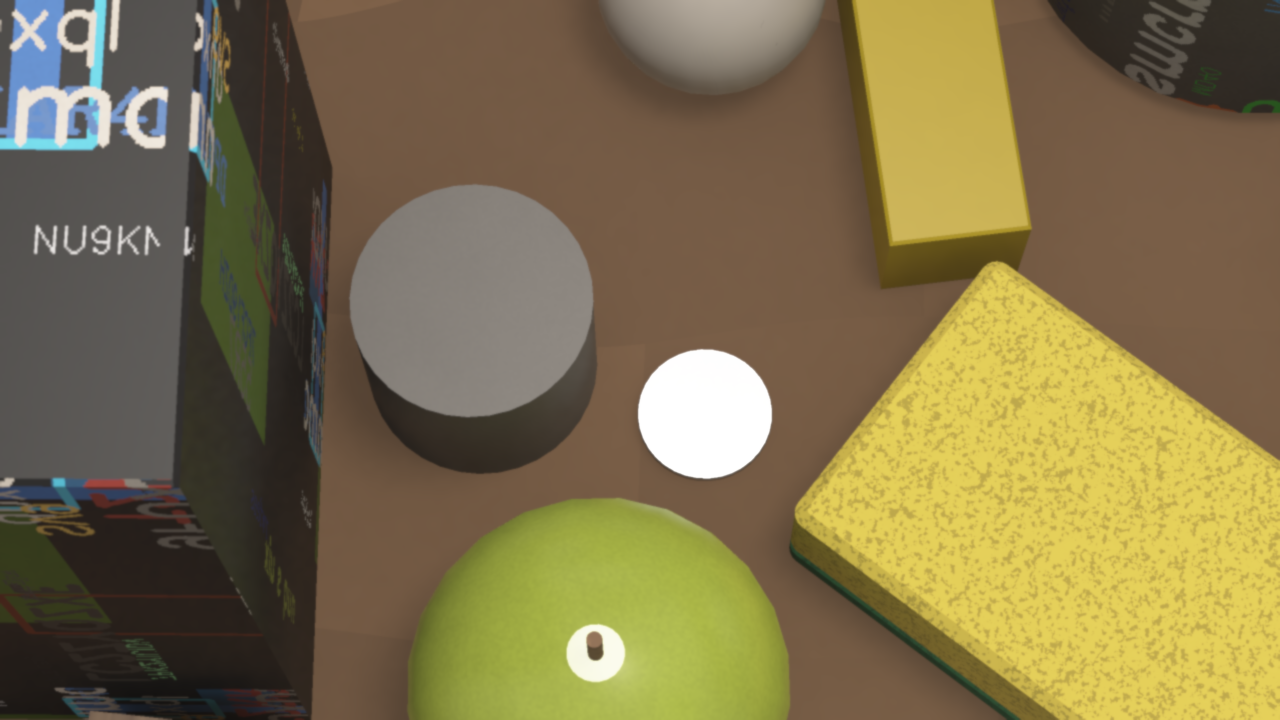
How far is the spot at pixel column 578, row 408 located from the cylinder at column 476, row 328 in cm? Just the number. 3.3
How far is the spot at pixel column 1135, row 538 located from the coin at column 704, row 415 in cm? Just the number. 7.8
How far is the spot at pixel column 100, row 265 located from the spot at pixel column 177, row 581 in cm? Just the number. 5.9
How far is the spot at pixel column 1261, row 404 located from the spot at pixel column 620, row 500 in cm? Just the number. 11.9
